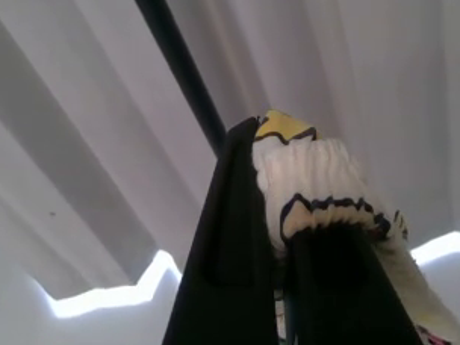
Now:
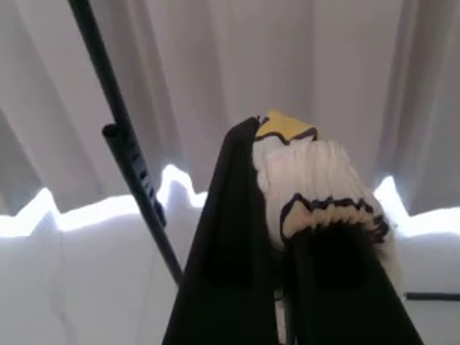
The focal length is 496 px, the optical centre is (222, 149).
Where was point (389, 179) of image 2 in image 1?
out of view
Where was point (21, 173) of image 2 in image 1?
[138, 241]
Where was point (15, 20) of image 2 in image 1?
[116, 96]
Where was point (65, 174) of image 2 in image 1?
[181, 239]
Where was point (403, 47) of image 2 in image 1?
out of view
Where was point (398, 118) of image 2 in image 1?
out of view
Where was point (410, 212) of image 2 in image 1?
out of view
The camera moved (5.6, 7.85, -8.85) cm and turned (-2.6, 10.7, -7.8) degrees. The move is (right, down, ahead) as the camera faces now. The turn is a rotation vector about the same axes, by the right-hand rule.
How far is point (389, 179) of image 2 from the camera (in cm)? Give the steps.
Match in image 1: out of view, so can't triangulate
Estimated depth ≈ 135.8 cm
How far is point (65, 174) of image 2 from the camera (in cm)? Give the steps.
Match in image 1: (181, 239)
Lens distortion: small
With the camera's turn undone = (181, 239) rotated by (2.6, -10.7, 7.8) degrees = (75, 206)
Disparity in y = 206 - 174 = 32 px
Pixels from centre = 206 - 149 = 57 px
Depth = (focal length × move down - pixels from centre × move ahead) / disparity = (496 × 7.85 - 57 × (-8.85)) / 32 = (3893.6 - (-504.45)) / 32 = 4398.05 / 32 = 137.4 cm
